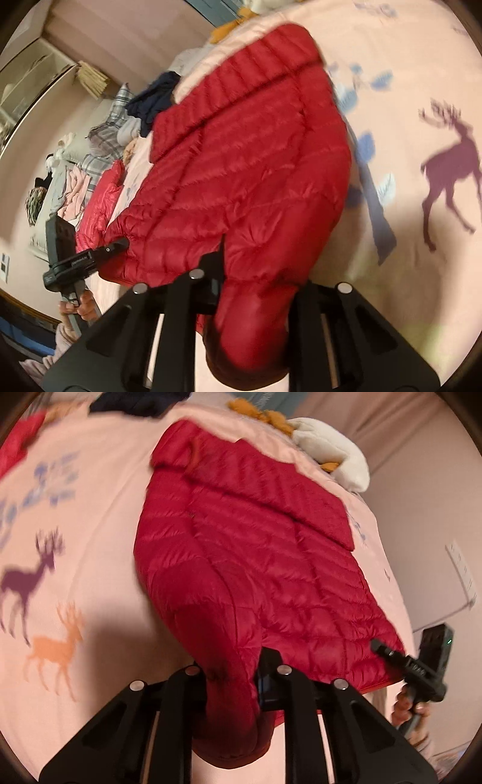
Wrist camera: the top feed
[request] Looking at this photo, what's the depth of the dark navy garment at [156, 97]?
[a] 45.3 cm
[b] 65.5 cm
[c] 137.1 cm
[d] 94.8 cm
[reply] b
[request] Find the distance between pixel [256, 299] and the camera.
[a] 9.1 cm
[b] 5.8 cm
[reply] b
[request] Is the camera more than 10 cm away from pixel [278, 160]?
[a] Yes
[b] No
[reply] a
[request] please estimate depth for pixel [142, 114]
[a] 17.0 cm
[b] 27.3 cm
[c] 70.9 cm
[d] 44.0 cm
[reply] c
